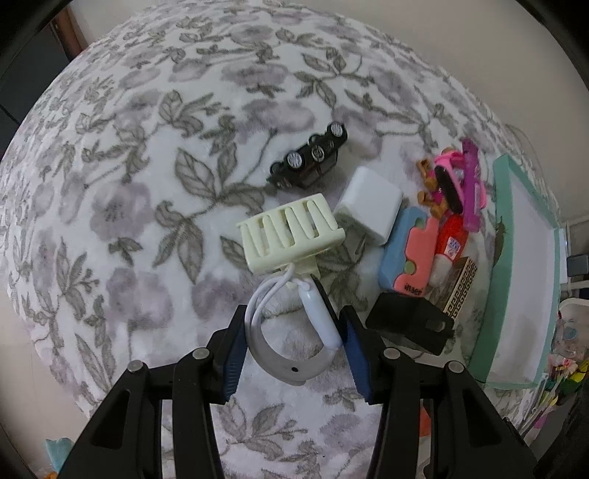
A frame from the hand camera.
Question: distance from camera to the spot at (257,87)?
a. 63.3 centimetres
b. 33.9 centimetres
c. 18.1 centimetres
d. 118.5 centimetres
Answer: c.

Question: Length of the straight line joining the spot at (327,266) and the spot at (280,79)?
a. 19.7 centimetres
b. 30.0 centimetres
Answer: a.

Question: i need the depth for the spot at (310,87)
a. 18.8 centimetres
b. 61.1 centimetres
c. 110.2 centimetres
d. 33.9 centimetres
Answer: a.

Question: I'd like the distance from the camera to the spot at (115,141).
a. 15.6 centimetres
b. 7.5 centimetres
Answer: a.

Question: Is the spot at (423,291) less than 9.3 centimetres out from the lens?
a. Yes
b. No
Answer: b.

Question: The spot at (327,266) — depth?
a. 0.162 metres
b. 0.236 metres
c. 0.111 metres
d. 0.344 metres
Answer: a.

